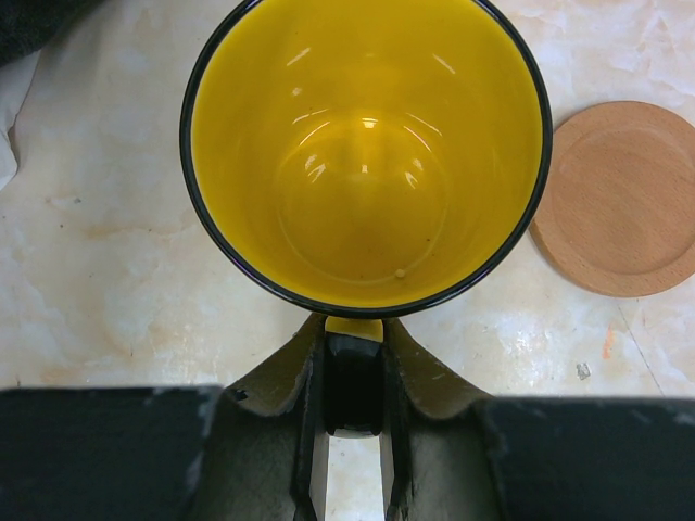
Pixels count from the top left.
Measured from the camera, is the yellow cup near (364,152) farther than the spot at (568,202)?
No.

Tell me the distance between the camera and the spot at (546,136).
0.100 metres.

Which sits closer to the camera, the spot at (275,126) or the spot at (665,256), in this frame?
The spot at (275,126).

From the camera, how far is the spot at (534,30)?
0.201 metres.

